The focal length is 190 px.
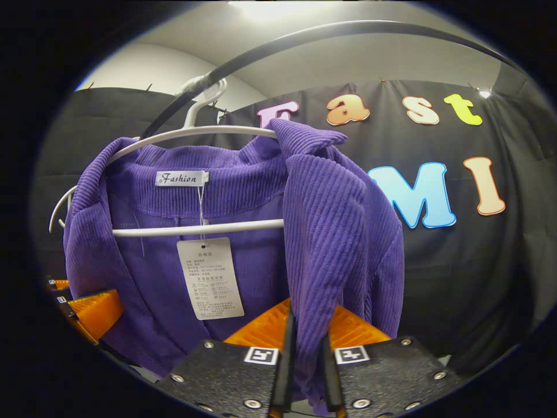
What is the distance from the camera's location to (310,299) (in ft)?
0.28

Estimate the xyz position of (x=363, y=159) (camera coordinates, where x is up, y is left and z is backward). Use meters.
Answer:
(0.242, -0.355, -0.711)

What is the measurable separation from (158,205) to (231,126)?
10.4cm

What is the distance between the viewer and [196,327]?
147mm

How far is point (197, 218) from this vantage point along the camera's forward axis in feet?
0.51

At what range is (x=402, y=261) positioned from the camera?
147mm

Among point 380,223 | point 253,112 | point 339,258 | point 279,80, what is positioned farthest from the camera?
point 279,80

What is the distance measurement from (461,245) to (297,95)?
1.22m

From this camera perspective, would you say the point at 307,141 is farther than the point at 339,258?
Yes

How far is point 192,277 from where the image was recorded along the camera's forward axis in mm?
149

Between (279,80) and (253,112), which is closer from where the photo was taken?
(253,112)

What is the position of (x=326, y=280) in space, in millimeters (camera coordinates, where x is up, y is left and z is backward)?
(-40, -23, -84)

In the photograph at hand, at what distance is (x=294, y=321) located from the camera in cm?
9.6

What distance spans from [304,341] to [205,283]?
4.29 inches

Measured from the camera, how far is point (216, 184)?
0.16 m

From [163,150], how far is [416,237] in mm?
786

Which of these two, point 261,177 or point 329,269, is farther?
point 261,177

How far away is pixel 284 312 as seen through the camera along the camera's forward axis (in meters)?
0.11

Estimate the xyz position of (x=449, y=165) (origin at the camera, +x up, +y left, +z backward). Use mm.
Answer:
(219, -695, -510)

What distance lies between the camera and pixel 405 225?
23.29 inches

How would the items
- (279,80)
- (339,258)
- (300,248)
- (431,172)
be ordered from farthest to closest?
(279,80) → (431,172) → (300,248) → (339,258)

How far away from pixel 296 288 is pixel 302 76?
265.0cm

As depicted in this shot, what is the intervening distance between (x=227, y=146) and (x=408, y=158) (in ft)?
3.32
